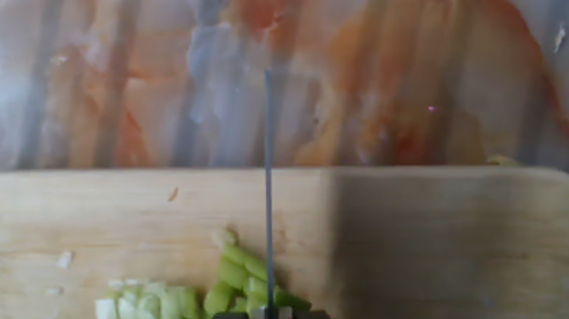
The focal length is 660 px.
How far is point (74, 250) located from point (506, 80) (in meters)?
0.218

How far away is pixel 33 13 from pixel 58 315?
5.92 inches

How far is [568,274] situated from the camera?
288mm

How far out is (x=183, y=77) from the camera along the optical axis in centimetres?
32.6

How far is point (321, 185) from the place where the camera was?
0.991 ft

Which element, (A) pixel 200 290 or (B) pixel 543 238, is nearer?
(B) pixel 543 238

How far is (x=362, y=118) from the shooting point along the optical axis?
31.4 centimetres

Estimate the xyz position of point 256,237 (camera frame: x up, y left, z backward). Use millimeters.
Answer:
(-36, 13, -307)

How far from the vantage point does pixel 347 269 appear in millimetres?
302

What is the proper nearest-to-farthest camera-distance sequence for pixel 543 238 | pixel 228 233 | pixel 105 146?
pixel 543 238 → pixel 228 233 → pixel 105 146

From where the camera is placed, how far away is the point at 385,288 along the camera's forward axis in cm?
30.0

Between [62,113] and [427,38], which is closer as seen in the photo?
[427,38]

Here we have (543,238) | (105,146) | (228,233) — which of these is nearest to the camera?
(543,238)

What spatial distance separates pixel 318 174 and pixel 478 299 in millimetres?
89

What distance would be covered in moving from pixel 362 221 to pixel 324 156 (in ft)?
0.124

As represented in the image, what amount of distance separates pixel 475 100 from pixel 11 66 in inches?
9.09

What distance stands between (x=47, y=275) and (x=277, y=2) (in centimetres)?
17.2

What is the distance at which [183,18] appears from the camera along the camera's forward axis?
32.3 cm

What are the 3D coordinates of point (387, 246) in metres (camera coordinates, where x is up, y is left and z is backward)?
(-0.039, -0.046, -0.299)

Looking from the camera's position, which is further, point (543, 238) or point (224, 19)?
point (224, 19)

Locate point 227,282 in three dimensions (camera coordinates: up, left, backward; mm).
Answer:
(-57, 26, -306)

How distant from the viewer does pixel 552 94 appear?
0.300m

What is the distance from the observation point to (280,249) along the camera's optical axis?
12.05 inches
